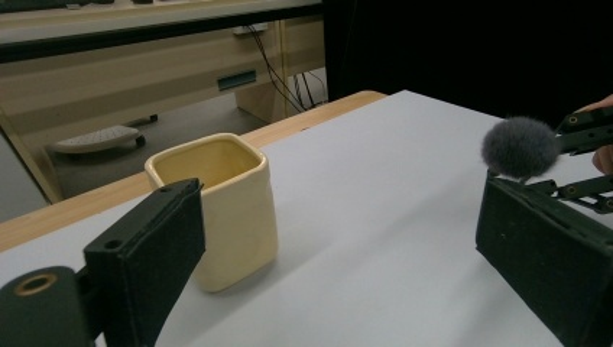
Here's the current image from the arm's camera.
Of the spot at pixel (x=419, y=165) and the spot at pixel (x=359, y=258), the one sitting further away is the spot at pixel (x=419, y=165).
Of the spot at pixel (x=135, y=31) and the spot at pixel (x=221, y=25), nearest the camera position is the spot at pixel (x=135, y=31).
Of the two, the spot at pixel (x=577, y=140) and the spot at pixel (x=470, y=168), the farther is the spot at pixel (x=470, y=168).
From the lens, the spot at pixel (x=242, y=52) is about one hundred fifty-one centimetres away.
The 3D distance between the spot at pixel (x=359, y=258) and the spot at pixel (x=419, y=165) comes to nineteen centimetres.
